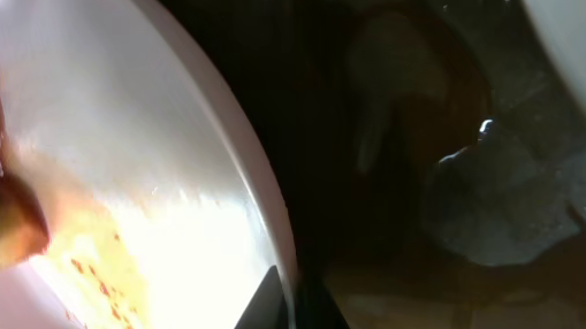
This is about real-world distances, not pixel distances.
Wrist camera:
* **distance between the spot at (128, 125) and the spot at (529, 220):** 4.1 inches.
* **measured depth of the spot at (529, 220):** 2.8 inches.
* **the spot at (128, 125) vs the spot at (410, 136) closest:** The spot at (410, 136).
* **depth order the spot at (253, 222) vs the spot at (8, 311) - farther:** The spot at (8, 311).
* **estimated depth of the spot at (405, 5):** 2.7 inches.
